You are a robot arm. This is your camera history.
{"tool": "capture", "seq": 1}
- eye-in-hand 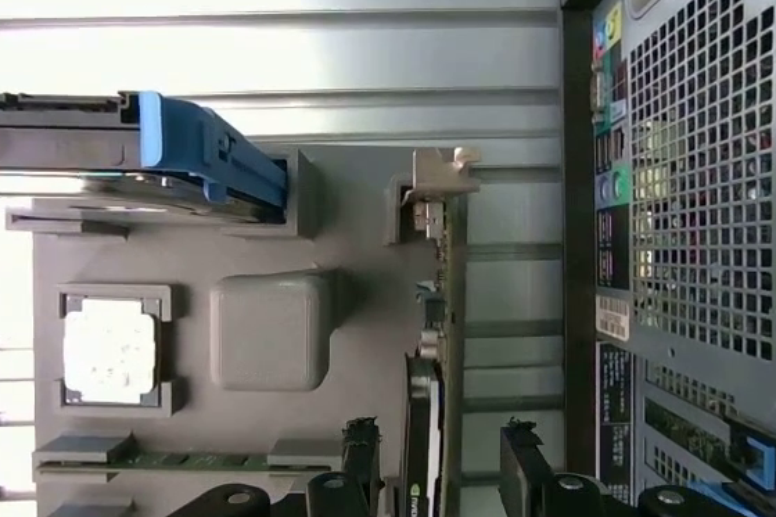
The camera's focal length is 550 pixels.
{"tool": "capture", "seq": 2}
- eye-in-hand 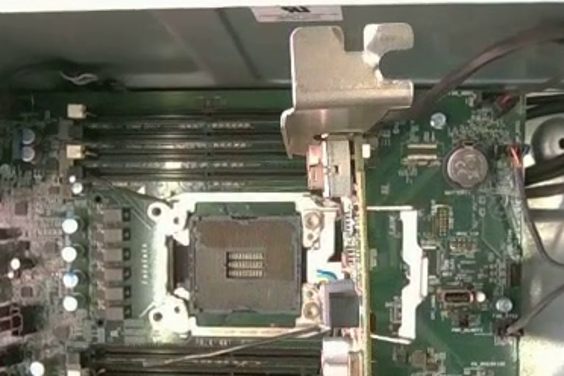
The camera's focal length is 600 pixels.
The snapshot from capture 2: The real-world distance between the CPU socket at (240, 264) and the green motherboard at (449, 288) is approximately 0.109 m.
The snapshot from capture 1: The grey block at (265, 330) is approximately 0.030 m in width.
